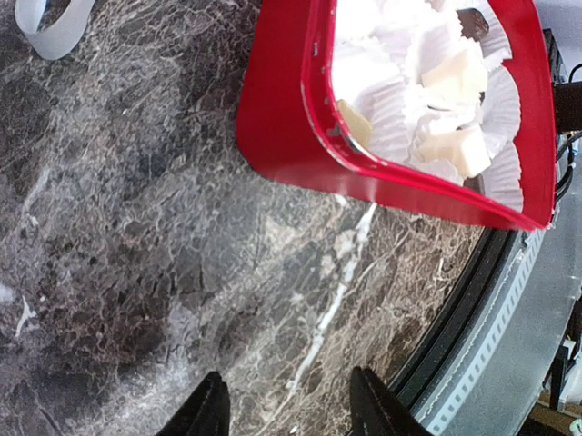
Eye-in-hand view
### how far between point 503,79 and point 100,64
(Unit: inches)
About 9.3 in.

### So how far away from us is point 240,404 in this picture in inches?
5.0 in or so.

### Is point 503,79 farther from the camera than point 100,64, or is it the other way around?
I think point 503,79.

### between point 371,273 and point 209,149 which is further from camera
Point 371,273 sits farther back.

